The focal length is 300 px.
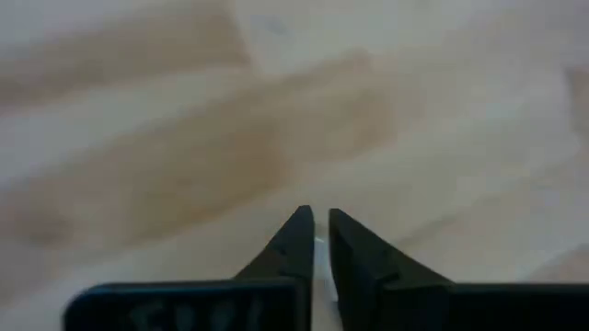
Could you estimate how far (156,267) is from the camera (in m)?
0.120

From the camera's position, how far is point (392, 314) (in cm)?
5.3

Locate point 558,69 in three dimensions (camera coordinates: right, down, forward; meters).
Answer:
(0.129, -0.049, 0.146)

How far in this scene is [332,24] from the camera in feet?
0.413

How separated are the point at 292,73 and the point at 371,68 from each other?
35 millimetres

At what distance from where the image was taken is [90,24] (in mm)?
111

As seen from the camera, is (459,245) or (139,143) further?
(459,245)

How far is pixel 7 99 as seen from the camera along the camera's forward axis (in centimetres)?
10.8

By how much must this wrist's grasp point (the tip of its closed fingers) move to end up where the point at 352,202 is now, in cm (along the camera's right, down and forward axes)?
(1.5, -0.4, 2.3)

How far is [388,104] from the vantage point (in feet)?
0.434

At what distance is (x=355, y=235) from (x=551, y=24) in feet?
0.502

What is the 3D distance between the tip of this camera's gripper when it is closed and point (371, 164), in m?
0.039

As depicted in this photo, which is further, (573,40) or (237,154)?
(573,40)

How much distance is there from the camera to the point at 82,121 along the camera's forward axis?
0.369ft

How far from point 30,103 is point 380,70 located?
138 mm

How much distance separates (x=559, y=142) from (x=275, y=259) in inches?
6.41

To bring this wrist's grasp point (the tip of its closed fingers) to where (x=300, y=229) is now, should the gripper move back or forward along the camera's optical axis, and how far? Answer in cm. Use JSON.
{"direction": "back", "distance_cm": 2.5}

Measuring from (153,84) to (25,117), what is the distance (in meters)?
0.047

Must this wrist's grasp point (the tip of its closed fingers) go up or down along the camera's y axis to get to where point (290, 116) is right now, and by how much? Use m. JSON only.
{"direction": "up", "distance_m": 0.041}

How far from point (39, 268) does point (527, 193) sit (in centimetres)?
21.8

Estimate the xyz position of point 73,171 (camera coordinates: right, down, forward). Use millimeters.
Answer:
(-86, 1, 113)

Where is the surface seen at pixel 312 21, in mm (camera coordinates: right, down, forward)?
(6, -62, 124)

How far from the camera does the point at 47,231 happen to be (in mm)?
113

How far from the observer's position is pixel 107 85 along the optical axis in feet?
0.371
